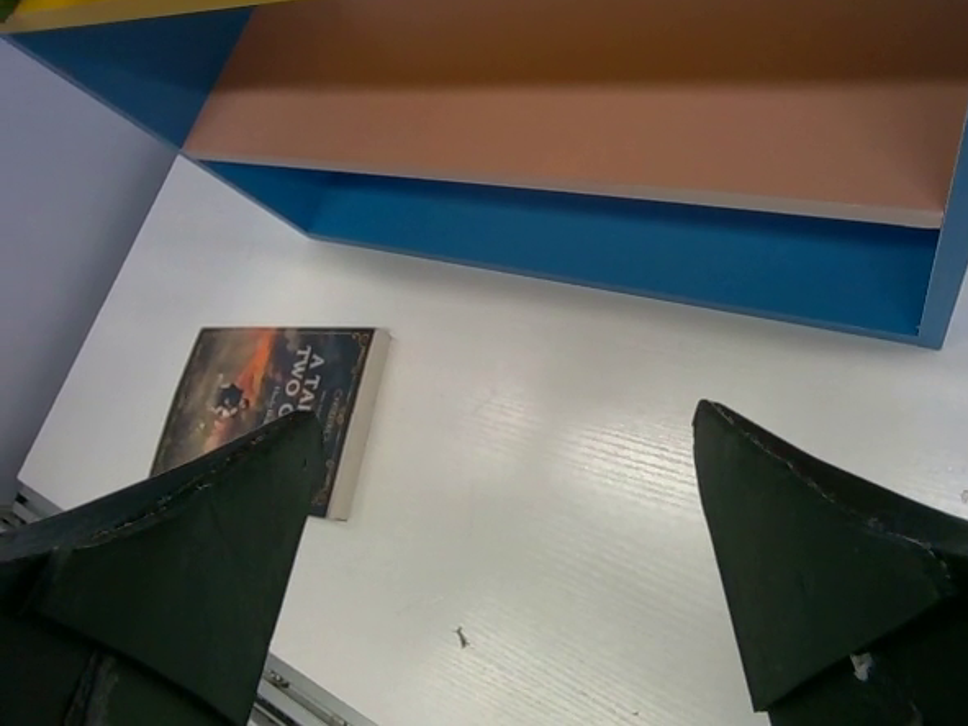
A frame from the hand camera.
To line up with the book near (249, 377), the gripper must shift left.
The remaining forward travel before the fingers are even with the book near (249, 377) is 0.238 m.
